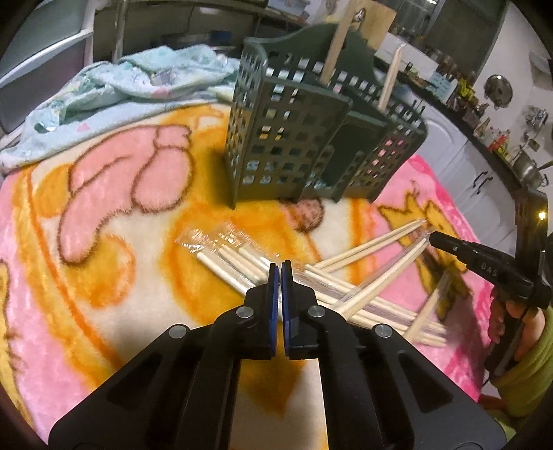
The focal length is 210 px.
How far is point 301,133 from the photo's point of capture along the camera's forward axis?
5.35 inches

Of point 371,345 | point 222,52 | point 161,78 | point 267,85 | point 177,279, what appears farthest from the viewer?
point 222,52

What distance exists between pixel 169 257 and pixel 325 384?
0.122 metres

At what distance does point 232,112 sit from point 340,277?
16.7 cm

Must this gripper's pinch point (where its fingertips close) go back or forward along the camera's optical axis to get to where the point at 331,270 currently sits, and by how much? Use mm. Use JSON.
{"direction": "forward", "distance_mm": 32}

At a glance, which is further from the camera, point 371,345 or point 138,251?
point 138,251

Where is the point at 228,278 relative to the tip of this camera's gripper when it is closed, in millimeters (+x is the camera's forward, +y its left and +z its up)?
(2, 31, -3)

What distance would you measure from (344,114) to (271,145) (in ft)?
0.179

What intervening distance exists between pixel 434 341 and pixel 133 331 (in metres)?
0.256

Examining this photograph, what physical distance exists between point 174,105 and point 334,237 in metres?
0.258

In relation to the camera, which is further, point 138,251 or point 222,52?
point 222,52

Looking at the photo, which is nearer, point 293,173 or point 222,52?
point 293,173

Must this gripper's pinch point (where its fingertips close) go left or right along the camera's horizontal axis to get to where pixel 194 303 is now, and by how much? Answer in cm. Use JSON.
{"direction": "left", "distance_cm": 5.1}

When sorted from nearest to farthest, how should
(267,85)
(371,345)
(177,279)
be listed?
1. (371,345)
2. (267,85)
3. (177,279)

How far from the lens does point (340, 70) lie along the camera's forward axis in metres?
0.162

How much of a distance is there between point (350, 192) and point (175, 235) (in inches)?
6.97

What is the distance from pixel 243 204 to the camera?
0.177 meters

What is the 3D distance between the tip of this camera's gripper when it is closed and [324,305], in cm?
4.0

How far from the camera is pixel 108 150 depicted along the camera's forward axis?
0.165m

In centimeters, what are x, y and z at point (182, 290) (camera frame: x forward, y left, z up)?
(12.2, 6.0, -4.5)

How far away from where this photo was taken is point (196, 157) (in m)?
0.194

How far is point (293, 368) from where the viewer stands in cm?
11.2

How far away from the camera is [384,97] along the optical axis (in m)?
0.185

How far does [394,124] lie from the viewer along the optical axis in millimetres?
143

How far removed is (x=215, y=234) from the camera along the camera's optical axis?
152mm

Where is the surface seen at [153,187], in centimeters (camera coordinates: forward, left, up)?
(15.9, 10.4, 2.8)

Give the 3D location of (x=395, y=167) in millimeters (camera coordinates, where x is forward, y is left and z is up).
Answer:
(201, -129, 57)
